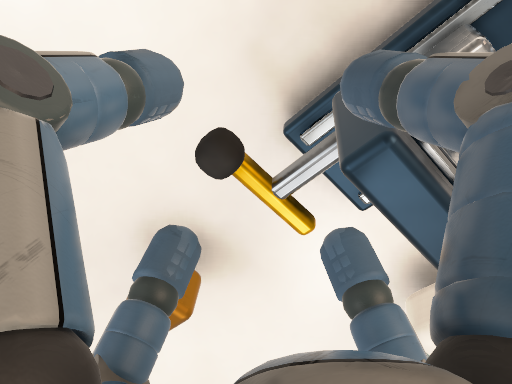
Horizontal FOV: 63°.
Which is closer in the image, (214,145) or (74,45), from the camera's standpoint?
(214,145)

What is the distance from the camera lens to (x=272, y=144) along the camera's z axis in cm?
34.7

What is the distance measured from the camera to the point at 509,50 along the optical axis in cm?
7.9

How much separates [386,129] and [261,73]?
155 millimetres

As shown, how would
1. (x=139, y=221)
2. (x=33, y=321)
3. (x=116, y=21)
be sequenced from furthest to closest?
1. (x=139, y=221)
2. (x=116, y=21)
3. (x=33, y=321)

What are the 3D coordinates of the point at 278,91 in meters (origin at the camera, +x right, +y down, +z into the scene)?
(0.017, -0.077, 0.320)

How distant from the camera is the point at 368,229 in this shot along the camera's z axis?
1.276 ft

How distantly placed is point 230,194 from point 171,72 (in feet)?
0.846

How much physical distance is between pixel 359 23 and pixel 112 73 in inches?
9.09

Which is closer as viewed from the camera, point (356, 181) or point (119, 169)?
point (356, 181)

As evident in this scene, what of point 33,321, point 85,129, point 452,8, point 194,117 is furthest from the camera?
point 194,117

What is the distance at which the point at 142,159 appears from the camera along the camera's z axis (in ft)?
1.208

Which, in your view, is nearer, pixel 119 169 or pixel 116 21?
pixel 116 21

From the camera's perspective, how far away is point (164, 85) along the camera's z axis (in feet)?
0.396

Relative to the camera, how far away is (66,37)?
31.2 centimetres

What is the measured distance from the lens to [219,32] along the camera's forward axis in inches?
11.76

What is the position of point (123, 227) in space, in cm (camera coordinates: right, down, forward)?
(-13.3, 3.6, 41.8)

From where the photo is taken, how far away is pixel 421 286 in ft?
1.393

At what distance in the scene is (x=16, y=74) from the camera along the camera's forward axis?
0.074 metres

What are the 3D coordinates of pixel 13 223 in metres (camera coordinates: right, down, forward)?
(-0.033, 0.004, 0.056)

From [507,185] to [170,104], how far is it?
0.096 metres

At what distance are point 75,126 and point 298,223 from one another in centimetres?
19.1

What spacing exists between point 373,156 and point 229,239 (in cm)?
25.2
